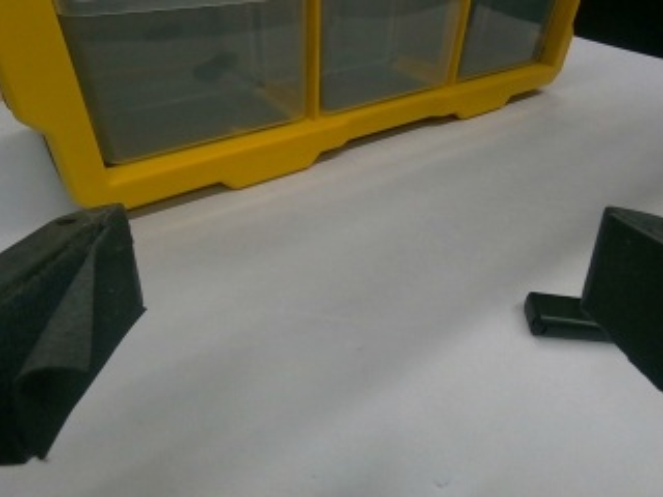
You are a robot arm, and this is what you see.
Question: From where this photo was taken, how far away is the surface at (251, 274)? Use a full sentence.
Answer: The depth of the surface at (251, 274) is 20.0 cm.

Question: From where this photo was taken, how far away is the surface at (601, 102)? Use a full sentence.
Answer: The depth of the surface at (601, 102) is 38.8 cm.

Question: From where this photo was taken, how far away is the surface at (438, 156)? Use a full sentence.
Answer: The depth of the surface at (438, 156) is 29.6 cm.

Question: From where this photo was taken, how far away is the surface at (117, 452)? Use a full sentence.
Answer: The depth of the surface at (117, 452) is 13.6 cm.

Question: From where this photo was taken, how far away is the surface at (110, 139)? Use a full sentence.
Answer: The depth of the surface at (110, 139) is 20.5 cm.

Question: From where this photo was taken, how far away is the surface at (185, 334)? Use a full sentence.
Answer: The depth of the surface at (185, 334) is 17.2 cm.

